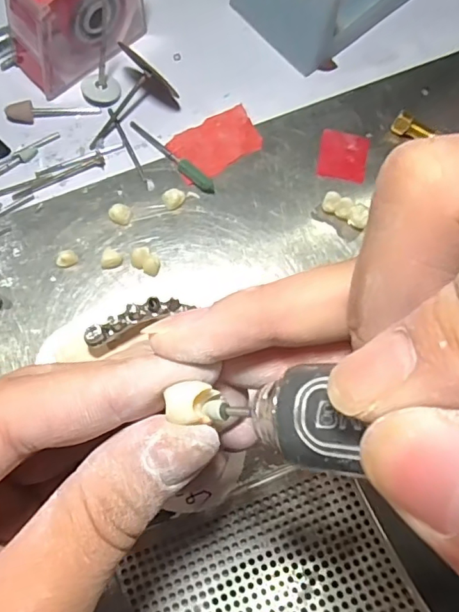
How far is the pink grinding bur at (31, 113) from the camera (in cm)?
25.3
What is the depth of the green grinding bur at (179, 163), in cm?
24.5
